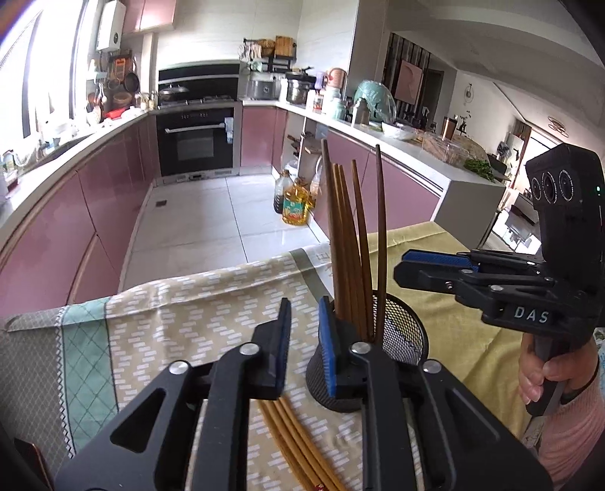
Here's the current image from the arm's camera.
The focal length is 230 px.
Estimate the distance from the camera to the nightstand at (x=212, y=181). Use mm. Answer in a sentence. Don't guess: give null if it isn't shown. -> null
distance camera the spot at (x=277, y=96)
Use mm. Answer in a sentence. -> Judging by eye, the spot at (x=277, y=96) is 1996mm from the camera.
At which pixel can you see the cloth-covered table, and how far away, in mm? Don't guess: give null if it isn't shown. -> (x=159, y=324), 211mm
